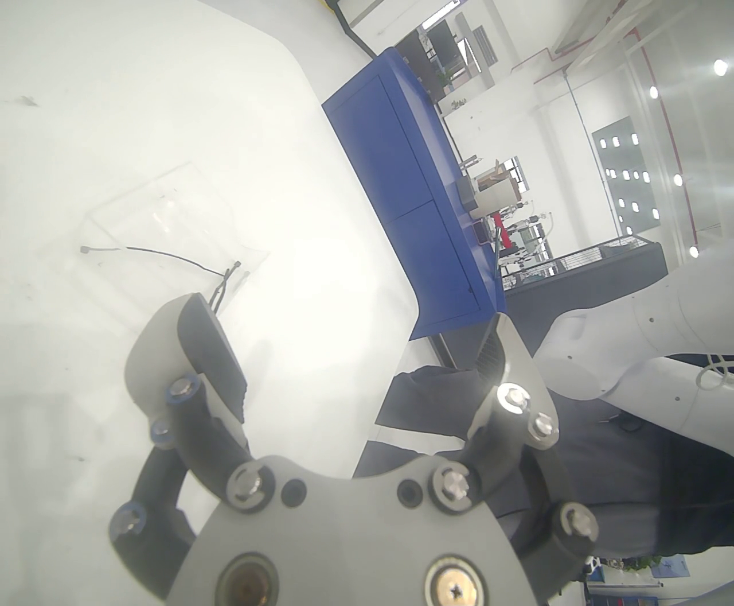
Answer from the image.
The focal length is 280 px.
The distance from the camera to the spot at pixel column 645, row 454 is 43.6 centimetres.
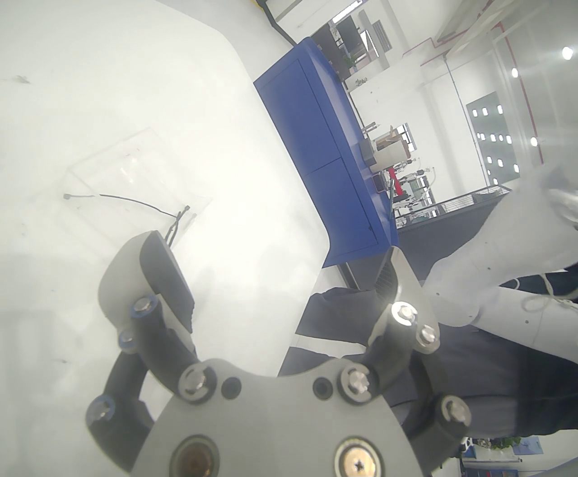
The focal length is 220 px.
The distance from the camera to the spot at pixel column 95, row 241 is 17.5 centimetres.
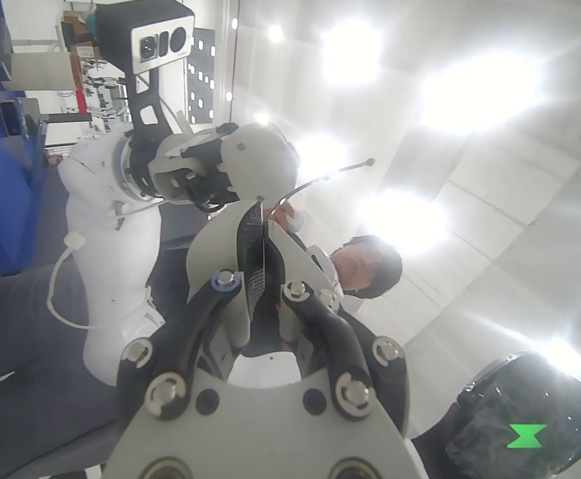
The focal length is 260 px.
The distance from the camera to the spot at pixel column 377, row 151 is 454.8 centimetres.
